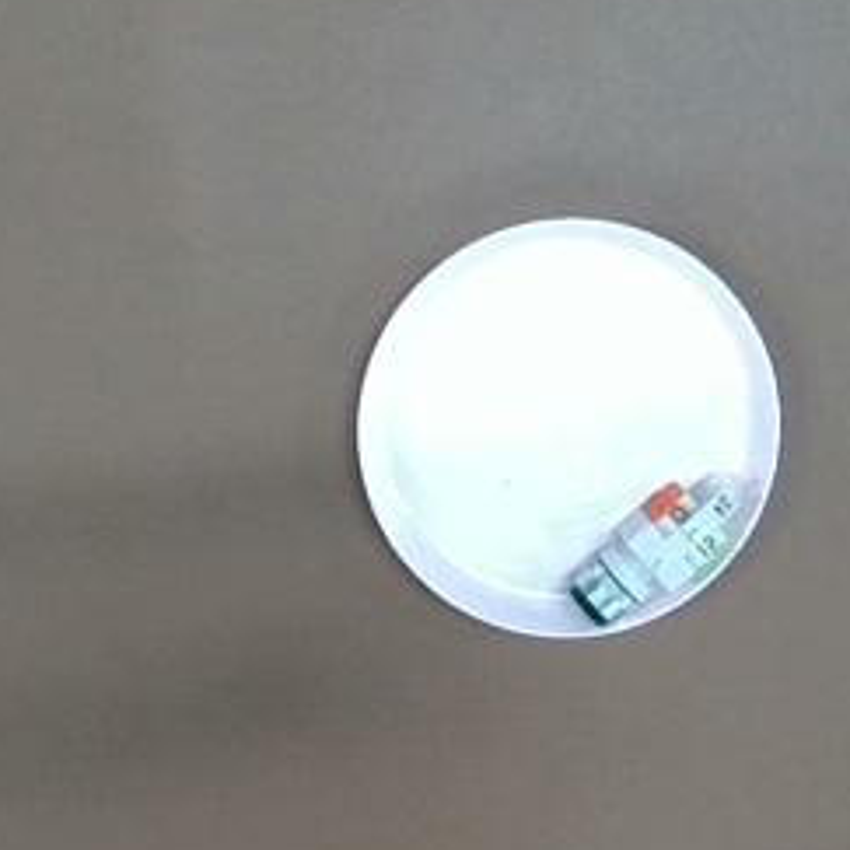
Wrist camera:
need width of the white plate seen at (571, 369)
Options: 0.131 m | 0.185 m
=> 0.185 m
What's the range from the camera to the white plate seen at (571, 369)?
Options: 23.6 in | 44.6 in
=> 23.6 in
